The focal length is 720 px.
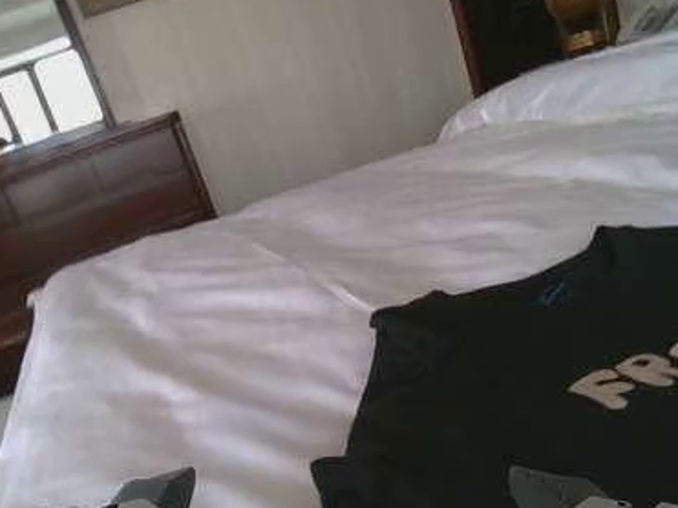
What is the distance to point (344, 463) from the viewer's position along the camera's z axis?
0.399 metres

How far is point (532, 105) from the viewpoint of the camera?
60.88 inches

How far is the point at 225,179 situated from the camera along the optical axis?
11.718 feet

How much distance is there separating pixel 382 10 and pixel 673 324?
346.7 centimetres

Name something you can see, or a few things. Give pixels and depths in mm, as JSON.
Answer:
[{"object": "shirt", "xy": [677, 401], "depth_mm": 413}]

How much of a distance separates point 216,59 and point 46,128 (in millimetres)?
852

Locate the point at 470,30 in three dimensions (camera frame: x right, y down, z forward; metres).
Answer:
(0.659, -1.119, 3.754)

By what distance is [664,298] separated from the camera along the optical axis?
552mm

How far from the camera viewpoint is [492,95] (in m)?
1.719

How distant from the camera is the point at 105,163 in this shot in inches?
115.77

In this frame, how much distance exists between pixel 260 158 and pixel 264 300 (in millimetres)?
2840

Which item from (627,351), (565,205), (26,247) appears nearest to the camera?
(627,351)

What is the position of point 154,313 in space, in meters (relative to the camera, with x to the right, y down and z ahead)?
(-0.253, 0.082, 0.976)

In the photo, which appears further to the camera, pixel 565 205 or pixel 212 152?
pixel 212 152

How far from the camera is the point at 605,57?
1.436 m

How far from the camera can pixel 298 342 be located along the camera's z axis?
0.681m

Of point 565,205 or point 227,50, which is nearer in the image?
point 565,205

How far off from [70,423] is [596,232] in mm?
529
